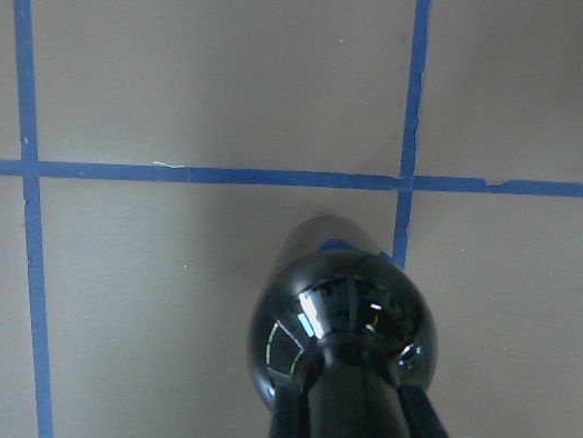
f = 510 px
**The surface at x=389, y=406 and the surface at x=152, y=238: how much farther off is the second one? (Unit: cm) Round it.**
Roughly 21 centimeters.

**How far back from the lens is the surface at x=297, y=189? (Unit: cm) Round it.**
The surface at x=297, y=189 sits about 34 centimeters away.

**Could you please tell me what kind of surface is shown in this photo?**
A plain grey tiled surface

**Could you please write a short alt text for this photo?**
A glossy, dark, rounded object seen from above, with light reflecting off its curved top.

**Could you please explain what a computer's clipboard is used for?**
It temporarily holds text, images or files that you have copied or cut so that you can paste them elsewhere.

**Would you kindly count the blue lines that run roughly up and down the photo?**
There are two blue lines running roughly up and down.

